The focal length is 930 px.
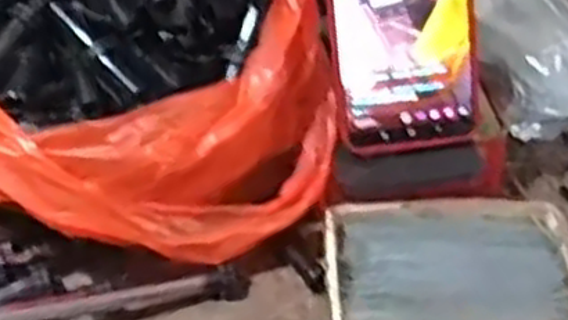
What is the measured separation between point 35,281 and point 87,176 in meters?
0.08

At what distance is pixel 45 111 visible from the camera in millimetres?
514

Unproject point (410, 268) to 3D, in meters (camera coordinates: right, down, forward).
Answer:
(0.068, 0.058, 0.513)

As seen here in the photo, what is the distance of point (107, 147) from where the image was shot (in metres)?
0.48

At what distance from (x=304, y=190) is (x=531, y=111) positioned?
0.15m

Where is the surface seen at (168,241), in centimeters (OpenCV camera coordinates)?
(-6.2, 4.4, 50.7)

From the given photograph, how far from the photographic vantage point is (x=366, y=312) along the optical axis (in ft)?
1.61

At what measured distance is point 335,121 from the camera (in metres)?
0.53

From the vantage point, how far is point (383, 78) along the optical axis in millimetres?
513

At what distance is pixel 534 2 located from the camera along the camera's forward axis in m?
0.58

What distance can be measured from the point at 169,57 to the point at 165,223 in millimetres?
93

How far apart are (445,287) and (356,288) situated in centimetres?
4.8

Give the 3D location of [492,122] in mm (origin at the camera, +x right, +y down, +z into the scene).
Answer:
(123, -22, 553)

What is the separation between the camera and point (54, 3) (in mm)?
526

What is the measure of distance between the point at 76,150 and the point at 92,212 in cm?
3.4

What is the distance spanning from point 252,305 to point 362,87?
13.6cm

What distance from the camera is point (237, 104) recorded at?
19.34 inches

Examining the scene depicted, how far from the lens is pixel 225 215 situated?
1.695ft
